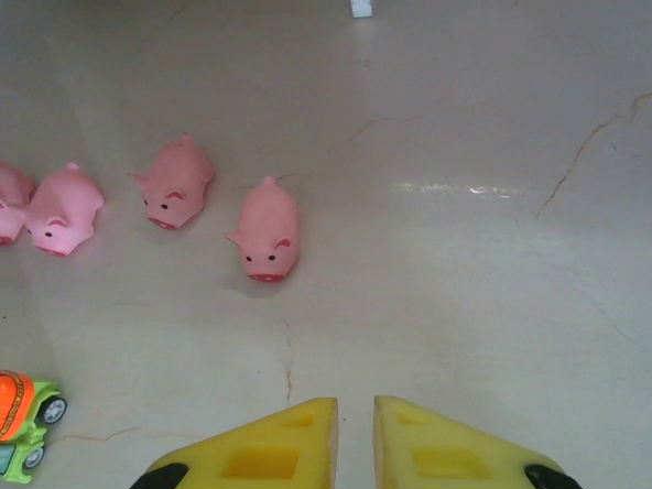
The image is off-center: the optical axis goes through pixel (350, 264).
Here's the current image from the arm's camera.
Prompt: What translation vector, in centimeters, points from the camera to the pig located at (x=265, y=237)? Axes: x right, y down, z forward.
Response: [-3.9, -1.3, 20.2]

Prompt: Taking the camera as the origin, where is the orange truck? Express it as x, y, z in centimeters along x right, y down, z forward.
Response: [-14.6, 6.6, 19.8]

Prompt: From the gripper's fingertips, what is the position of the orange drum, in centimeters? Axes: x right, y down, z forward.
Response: [-15.0, 2.0, 9.7]

